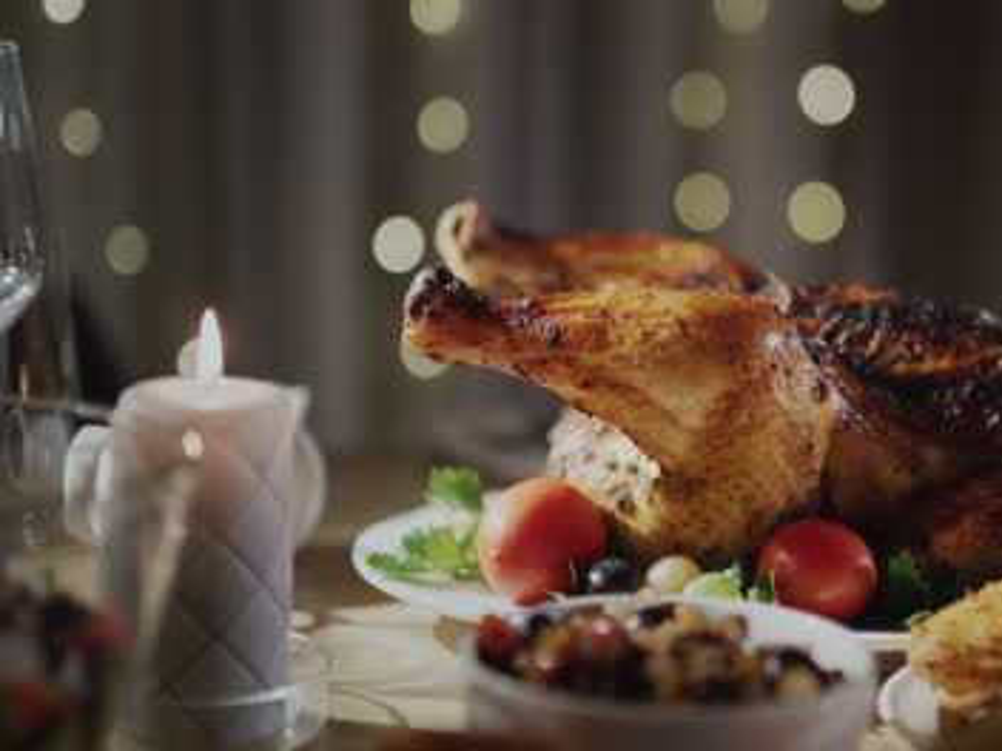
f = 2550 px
### Compute the depth of the red cherry tomato at x=536, y=539 in camera coordinates.
(A) 1.7 feet
(B) 6.1 feet
(C) 3.2 feet
(C)

### Estimate how far from the lens the roasted turkey at x=770, y=396 is.
(A) 1.5 feet
(B) 0.7 feet
(C) 3.2 feet
(D) 6.9 feet
(C)

### hey which is further back, the spot at x=966, y=200 or the spot at x=280, y=243
(A) the spot at x=966, y=200
(B) the spot at x=280, y=243
(A)

### So how far away from us is the spot at x=445, y=64 in this picture?
(A) 2.7 feet
(B) 5.5 feet
(C) 1.4 feet
(B)

### Has the spot at x=695, y=46 got more than 14 feet of space between it and the camera?
(A) No
(B) Yes
(A)

